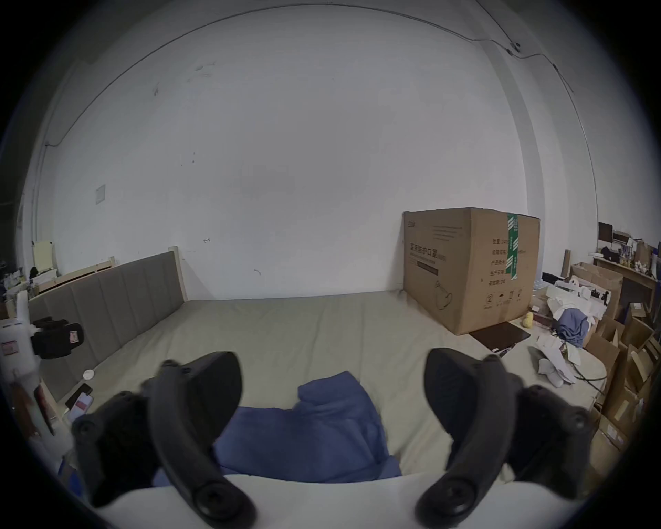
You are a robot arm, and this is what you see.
Between the spot at (220, 220) and the spot at (294, 407), which is at greater depth?
=> spot at (220, 220)
what is distance of the spot at (289, 144) to the camera
(Unit: cm) Leave out the unit.
=> 101.4
The spot at (445, 159) and the spot at (453, 343): which one is nearer to the camera?
=> spot at (453, 343)
Calculate the distance from the spot at (220, 220) to the spot at (445, 159). (Unit: cm) Leave out the unit.
=> 154.3
